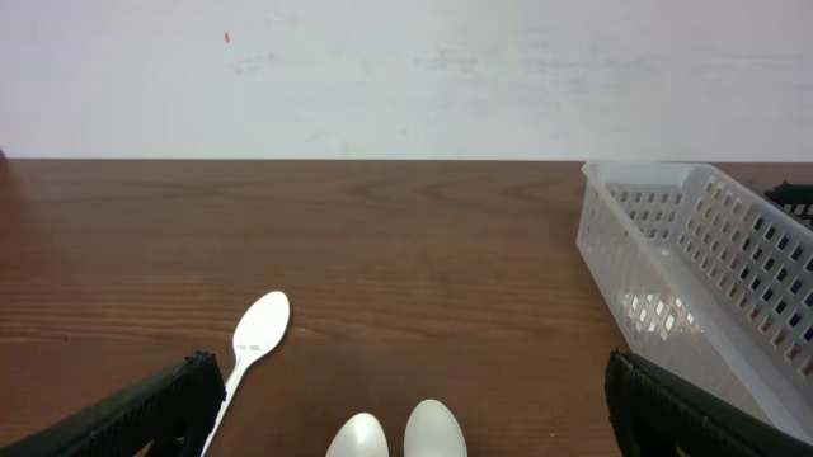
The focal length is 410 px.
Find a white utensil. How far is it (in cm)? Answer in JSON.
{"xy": [433, 437], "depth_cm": 25.1}
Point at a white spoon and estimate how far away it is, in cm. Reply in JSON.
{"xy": [263, 323], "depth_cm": 32.2}
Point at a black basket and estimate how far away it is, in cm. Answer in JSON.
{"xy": [792, 196], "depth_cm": 37.6}
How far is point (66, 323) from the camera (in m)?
0.327
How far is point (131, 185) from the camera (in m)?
0.530
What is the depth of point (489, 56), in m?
0.547
